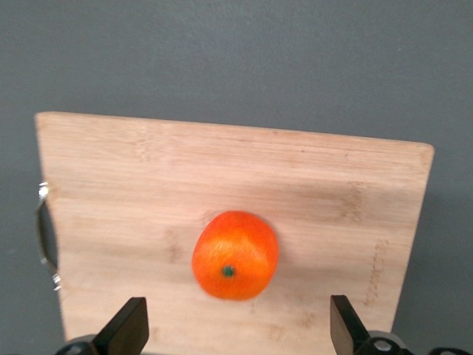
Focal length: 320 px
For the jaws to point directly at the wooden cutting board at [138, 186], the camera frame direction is up.
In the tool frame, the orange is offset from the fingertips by one centimetre left, two centimetres up and six centimetres forward.
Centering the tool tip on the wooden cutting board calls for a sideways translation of ten centimetres left.
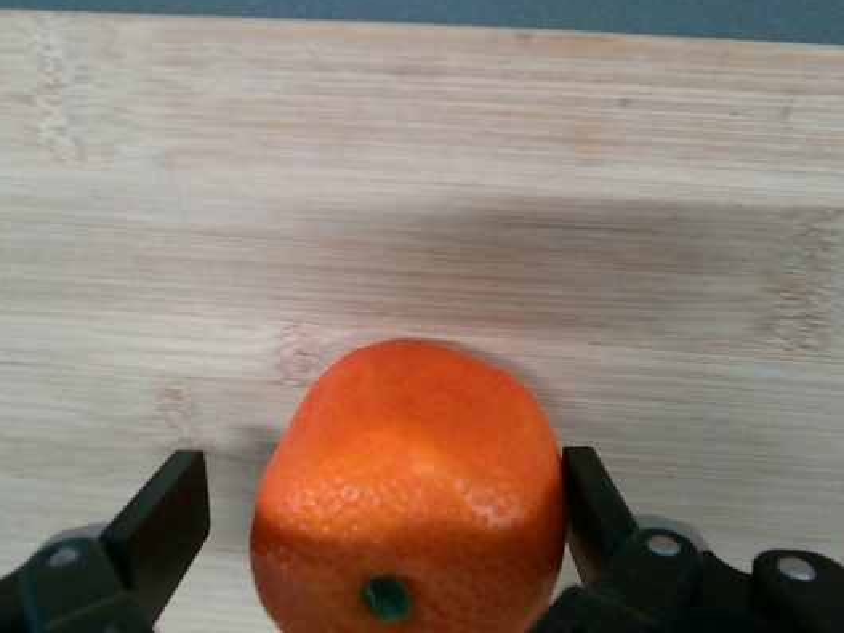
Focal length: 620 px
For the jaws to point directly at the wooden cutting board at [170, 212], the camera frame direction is up.
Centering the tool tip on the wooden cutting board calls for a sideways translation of five centimetres left.
